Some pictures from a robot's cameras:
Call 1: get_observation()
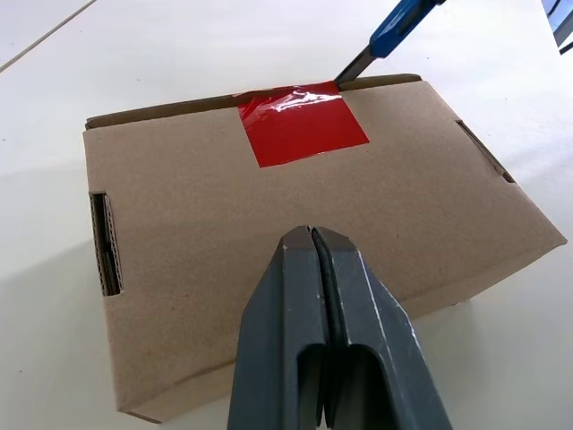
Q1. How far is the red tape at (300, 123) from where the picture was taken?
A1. Its depth is about 14.0 centimeters.

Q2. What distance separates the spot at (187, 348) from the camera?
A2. Estimated at 8.6 centimeters.

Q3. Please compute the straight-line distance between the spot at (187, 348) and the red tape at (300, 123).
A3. Approximately 9.2 centimeters.

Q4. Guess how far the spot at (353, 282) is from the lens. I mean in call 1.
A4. It's about 6.7 centimeters away.

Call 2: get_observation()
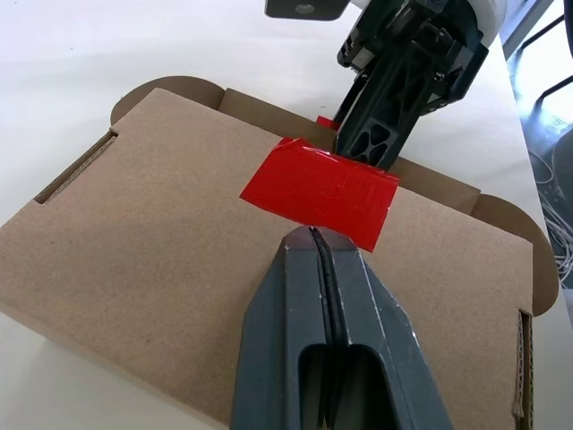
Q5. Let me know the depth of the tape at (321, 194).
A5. I'd estimate 11.5 centimeters.

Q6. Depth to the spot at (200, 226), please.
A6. Roughly 10.4 centimeters.

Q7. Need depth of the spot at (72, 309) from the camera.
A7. 8.4 centimeters or so.

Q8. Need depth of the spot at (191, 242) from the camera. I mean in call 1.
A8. About 10.3 centimeters from the camera.

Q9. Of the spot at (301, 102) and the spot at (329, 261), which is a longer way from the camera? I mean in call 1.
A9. The farther one is the spot at (301, 102).

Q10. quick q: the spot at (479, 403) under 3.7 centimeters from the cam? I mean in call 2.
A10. no

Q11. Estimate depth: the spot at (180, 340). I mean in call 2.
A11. The depth is 8.3 centimeters.

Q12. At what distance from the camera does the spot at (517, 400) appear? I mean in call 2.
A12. About 8.6 centimeters from the camera.

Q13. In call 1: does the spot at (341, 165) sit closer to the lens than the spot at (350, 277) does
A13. no

